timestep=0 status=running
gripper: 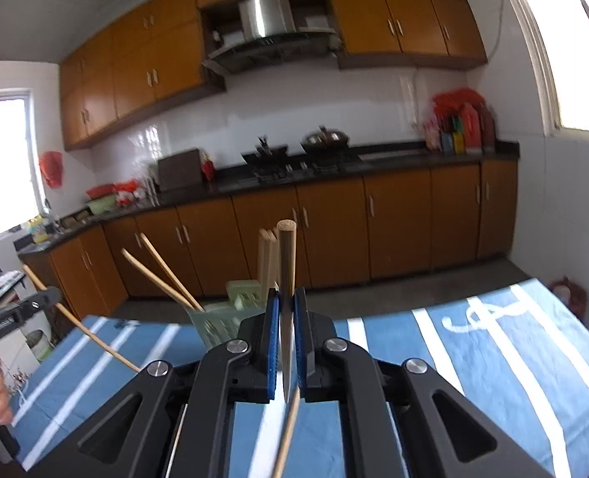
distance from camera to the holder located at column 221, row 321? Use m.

about 0.35 m

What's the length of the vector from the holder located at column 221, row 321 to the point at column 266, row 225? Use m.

about 1.19 m

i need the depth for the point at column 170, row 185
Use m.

about 1.97 m

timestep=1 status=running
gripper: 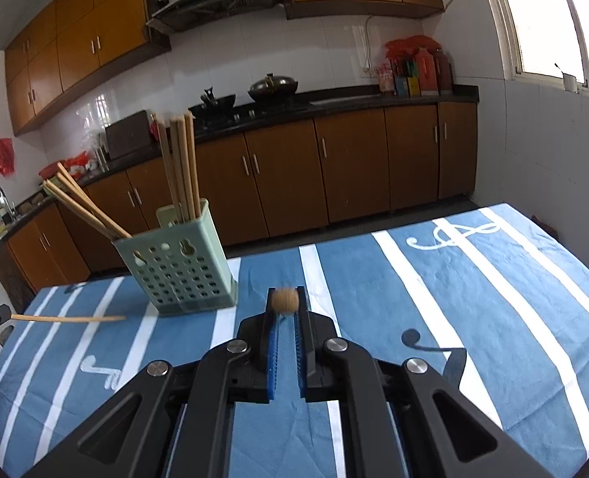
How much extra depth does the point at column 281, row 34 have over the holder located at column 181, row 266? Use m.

about 1.13 m

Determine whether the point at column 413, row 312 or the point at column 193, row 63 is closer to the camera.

the point at column 413, row 312

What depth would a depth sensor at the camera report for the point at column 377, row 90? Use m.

about 1.69 m

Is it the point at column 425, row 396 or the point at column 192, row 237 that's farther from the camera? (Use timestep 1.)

the point at column 192, row 237

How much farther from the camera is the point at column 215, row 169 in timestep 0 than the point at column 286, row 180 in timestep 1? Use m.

0.54 m

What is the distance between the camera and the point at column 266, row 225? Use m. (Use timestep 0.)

about 1.52 m

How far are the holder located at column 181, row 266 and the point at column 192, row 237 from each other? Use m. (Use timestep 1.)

about 0.05 m

